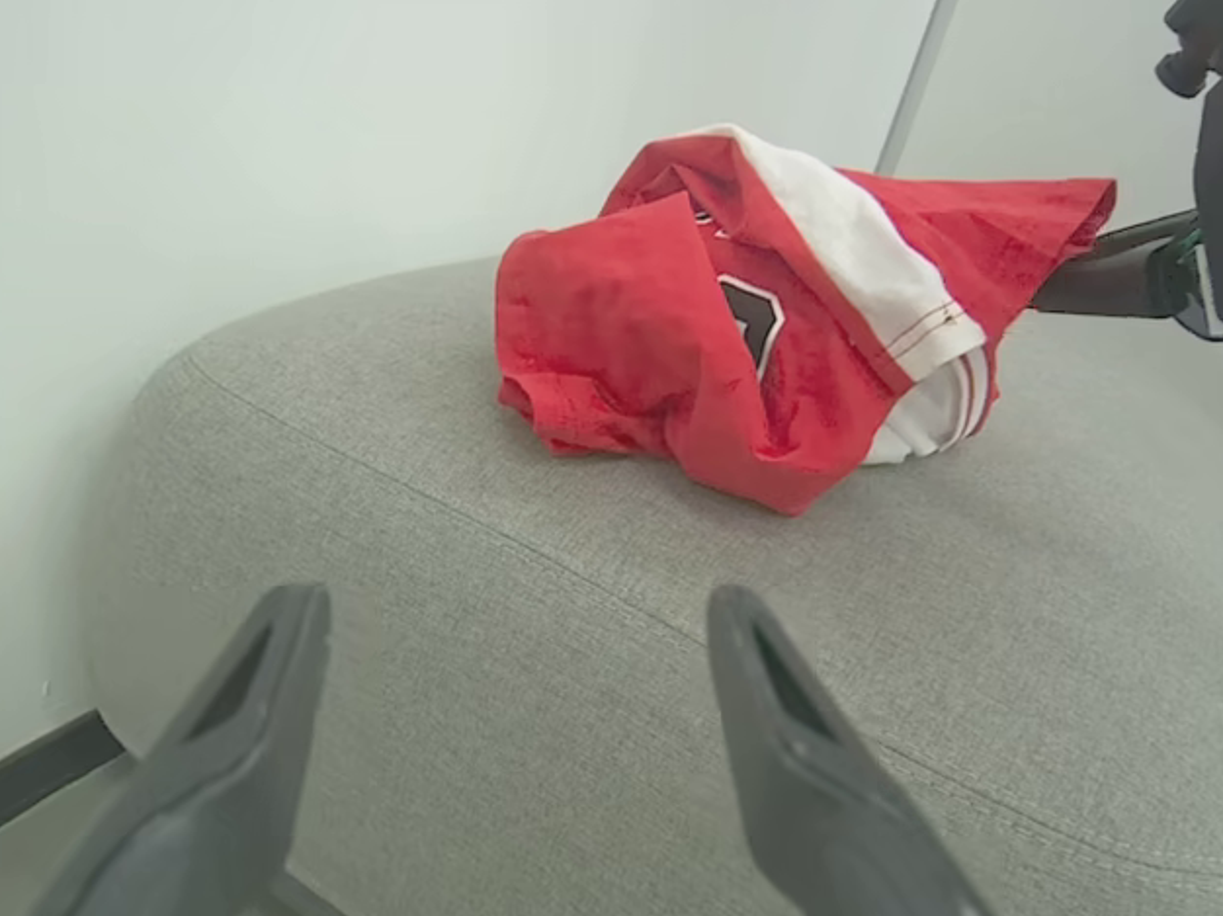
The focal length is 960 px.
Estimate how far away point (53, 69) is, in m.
0.40
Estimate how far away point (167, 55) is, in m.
0.44
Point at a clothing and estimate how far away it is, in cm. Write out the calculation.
Pixel: (749, 331)
Edge pixels: (766, 504), (816, 160)
Size in pixels = √((816 − 766)² + (504 − 160)²) = 348 px
True size ≈ 13.6 cm
Distance = focal length × true size / size in pixels = 960 × 13.6 / 348 = 37.5 cm
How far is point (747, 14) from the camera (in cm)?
93.4
